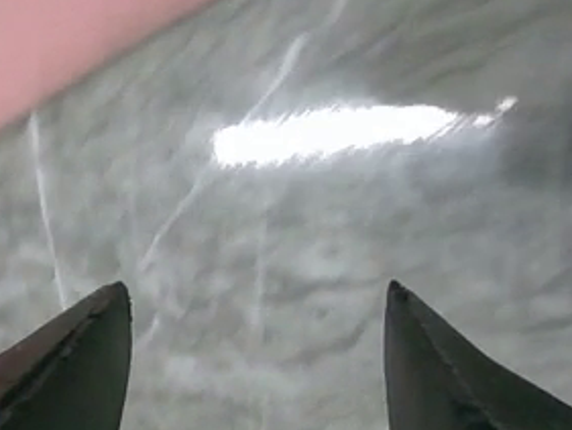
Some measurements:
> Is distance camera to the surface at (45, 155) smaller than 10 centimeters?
Nope
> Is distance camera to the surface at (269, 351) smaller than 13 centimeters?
Nope
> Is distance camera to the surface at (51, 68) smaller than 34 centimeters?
Yep
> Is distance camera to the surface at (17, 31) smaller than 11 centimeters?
Nope
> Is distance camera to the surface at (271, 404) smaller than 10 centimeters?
Nope
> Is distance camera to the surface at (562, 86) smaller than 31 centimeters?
Yep
